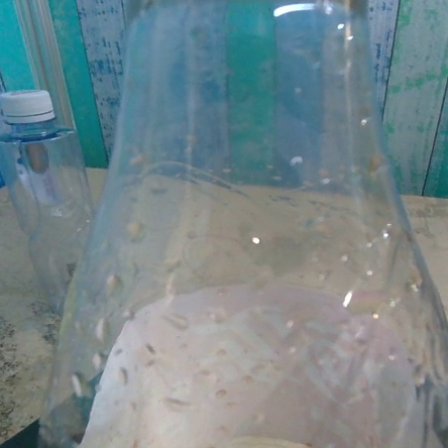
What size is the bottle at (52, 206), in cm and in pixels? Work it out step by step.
Physical size ≈ 14.9 cm
Edge pixels: (23, 91), (70, 278)
Apparent size = √((70 − 23)² + (278 − 91)²) = 193 px
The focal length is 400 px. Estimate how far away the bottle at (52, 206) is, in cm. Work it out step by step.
Depth = focal length × physical size ÷ apparent size = 400 × 14.9 ÷ 193 = 30.9 cm
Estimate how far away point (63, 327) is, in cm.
31.7
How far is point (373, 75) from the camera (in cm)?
56.2
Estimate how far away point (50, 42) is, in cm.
64.0
